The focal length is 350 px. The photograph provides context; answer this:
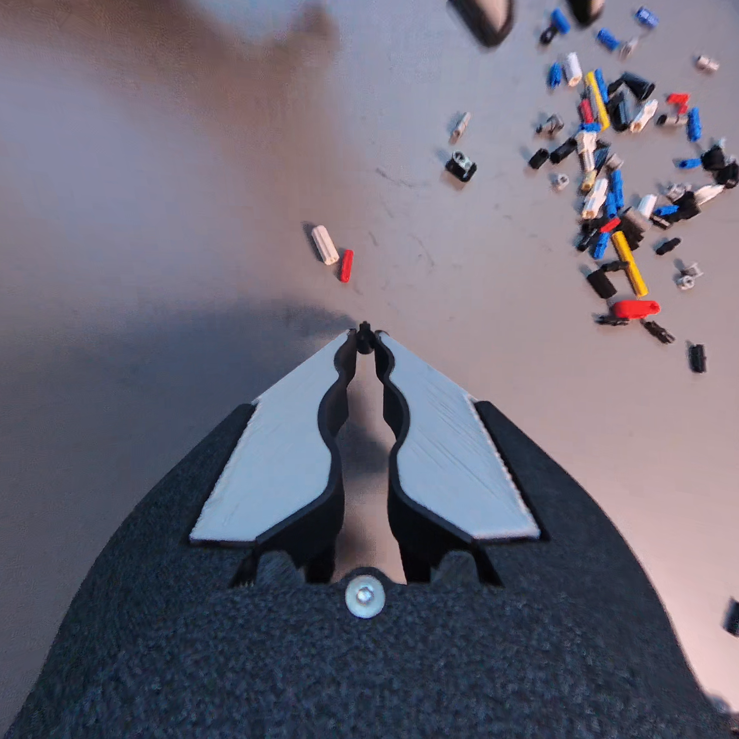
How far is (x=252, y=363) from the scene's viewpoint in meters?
0.150

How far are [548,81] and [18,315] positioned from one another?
1.000 feet

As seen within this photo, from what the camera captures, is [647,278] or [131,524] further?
[647,278]

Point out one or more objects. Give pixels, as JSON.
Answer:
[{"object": "small black pin", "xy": [363, 336]}]

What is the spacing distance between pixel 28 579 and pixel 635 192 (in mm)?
348

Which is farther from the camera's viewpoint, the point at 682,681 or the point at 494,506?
the point at 494,506

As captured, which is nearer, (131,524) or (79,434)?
(131,524)

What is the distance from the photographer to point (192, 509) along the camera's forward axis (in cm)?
6.8

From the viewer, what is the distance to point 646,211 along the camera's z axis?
20.7 centimetres

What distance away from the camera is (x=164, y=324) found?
0.478 feet

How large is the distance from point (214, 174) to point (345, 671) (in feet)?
0.615

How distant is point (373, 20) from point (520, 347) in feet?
0.664

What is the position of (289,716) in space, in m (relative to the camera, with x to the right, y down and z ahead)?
(-0.009, 0.040, 0.041)

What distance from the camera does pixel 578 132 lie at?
21.1 cm

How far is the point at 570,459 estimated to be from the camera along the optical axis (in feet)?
0.566

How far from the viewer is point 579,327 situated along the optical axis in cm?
18.9

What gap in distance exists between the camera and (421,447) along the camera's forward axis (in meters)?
0.082

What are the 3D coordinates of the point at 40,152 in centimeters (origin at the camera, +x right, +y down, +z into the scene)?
(-13.8, -9.1, 14.8)
